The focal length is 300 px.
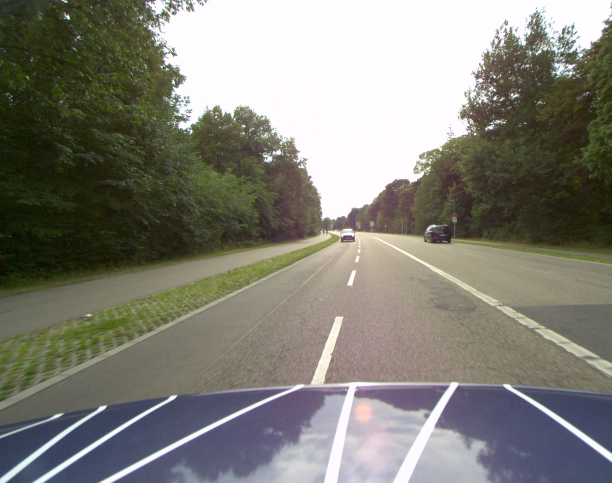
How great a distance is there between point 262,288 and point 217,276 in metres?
3.35

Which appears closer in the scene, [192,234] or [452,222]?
[192,234]

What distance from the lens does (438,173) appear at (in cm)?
5781

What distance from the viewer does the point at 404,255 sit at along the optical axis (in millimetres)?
16504

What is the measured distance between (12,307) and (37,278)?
420cm

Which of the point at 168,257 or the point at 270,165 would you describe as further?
the point at 270,165

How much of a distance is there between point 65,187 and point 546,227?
2800 cm

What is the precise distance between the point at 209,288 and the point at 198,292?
521 mm

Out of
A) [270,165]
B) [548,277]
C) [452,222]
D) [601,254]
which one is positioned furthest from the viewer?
[270,165]

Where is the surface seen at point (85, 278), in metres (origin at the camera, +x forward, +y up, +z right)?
(12.83, -1.36, -8.08)

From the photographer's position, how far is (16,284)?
11.3 meters

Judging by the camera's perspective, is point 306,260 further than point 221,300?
Yes

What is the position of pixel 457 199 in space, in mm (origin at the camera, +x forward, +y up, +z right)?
(37517, 5629, 20656)

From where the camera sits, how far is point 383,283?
28.6 ft

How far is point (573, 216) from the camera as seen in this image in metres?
19.1

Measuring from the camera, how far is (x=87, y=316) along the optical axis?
7147 mm

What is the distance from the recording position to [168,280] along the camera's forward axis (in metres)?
11.6

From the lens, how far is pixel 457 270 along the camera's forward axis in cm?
1031

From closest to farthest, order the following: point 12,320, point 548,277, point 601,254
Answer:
point 12,320 → point 548,277 → point 601,254

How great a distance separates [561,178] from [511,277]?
1621cm

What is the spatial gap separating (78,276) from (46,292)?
3250mm

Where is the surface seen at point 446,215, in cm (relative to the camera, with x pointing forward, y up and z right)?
(4233, 398, 2135)

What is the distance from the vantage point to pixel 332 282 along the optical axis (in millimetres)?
9551
